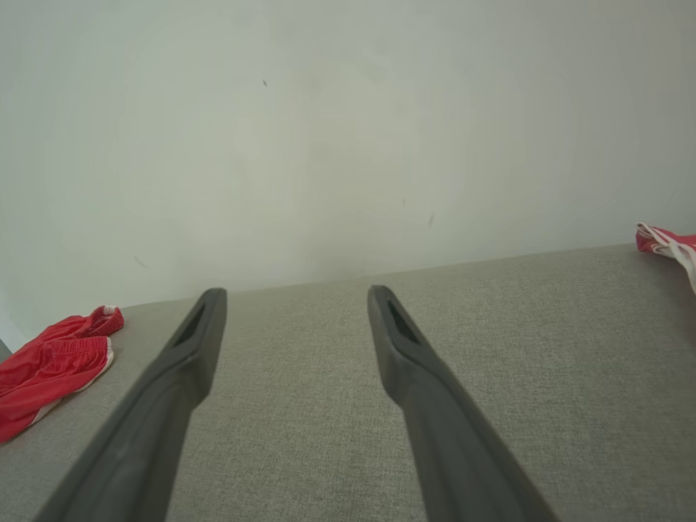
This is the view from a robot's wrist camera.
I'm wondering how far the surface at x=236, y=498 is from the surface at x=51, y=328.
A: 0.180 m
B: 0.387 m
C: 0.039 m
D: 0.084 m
B
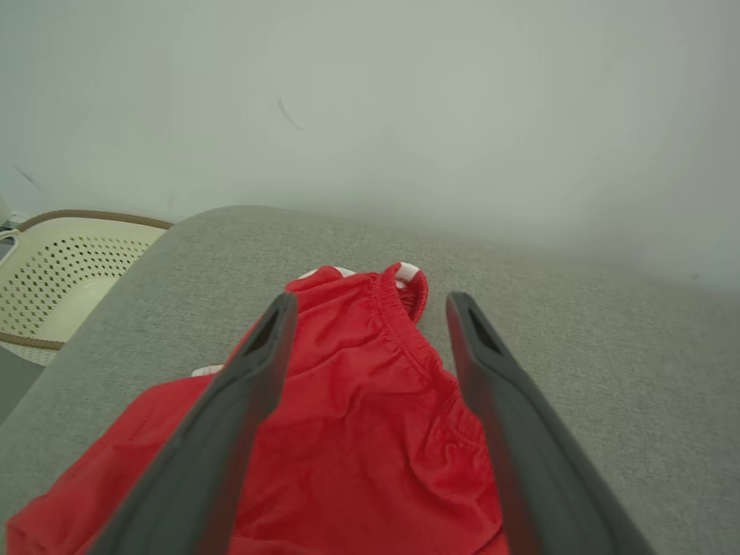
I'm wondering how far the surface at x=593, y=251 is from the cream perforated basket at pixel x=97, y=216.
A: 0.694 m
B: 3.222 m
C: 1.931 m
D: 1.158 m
A
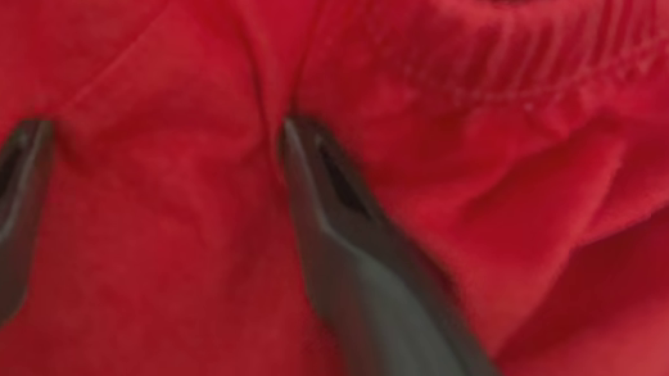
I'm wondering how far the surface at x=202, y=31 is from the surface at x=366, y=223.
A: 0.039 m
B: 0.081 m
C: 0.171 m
A
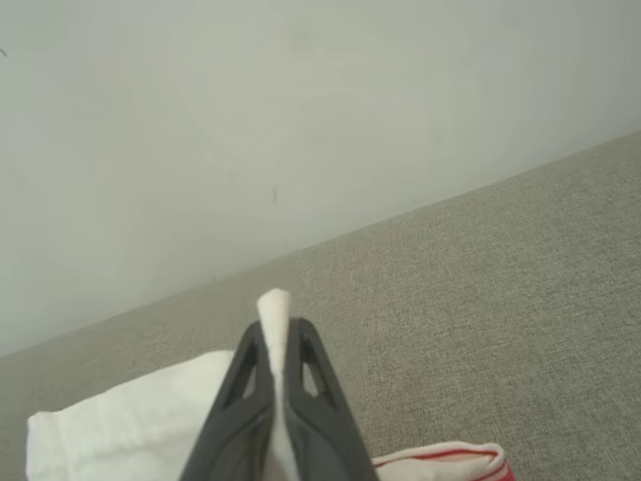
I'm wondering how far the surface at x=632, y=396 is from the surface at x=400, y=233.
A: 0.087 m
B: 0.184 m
B
